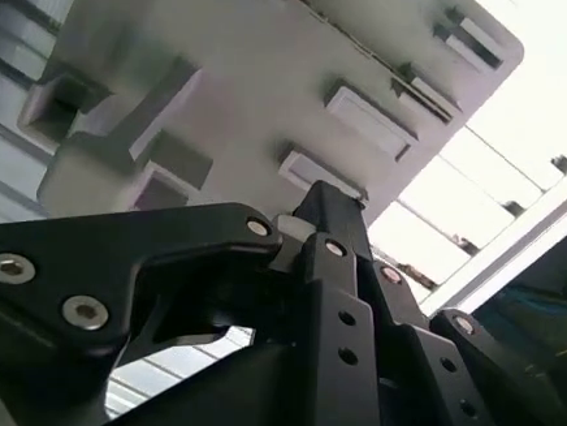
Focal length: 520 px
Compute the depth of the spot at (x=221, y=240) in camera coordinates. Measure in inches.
The depth is 4.2 in.
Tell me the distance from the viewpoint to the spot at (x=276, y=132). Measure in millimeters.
Maybe 311 mm.
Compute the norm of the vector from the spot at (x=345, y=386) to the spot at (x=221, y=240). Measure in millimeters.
roughly 42 mm
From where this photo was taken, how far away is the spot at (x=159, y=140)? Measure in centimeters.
30.9 cm, roughly.
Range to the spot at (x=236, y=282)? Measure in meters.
Close to 0.109 m.
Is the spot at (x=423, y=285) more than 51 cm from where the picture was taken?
no
